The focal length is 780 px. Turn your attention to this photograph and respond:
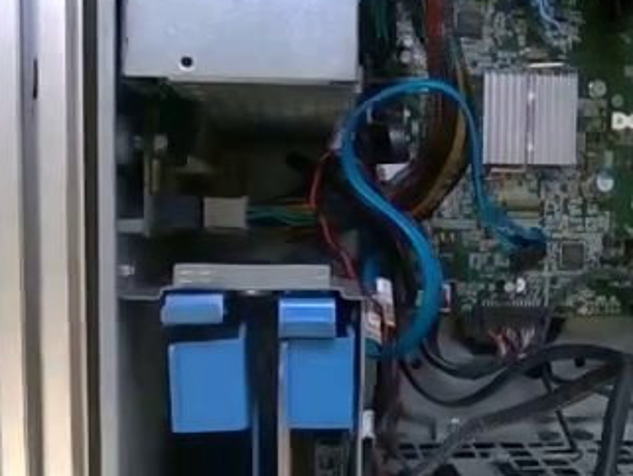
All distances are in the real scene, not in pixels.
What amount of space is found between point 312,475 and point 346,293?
5.5 centimetres

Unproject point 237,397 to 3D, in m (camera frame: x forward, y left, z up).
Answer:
(0.225, 0.022, -0.046)

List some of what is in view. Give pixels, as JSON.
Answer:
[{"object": "thin blue wire", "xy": [415, 236]}]

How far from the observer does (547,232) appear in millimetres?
357

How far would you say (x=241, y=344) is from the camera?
8.85 inches

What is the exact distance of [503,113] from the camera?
34.9 cm

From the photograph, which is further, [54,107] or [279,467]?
[54,107]

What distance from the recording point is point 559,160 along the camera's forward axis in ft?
1.15

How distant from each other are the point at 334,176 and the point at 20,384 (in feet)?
0.66

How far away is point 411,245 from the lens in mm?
261

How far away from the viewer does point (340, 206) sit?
0.28m

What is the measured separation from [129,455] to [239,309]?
0.182 feet

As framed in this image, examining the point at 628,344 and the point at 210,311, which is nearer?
the point at 210,311

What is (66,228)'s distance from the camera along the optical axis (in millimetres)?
379

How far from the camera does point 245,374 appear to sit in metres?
0.23

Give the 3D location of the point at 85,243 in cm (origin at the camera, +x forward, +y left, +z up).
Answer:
(38.0, 10.9, -0.3)

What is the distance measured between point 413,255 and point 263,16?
10.8 centimetres

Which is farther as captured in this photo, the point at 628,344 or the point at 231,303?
the point at 628,344
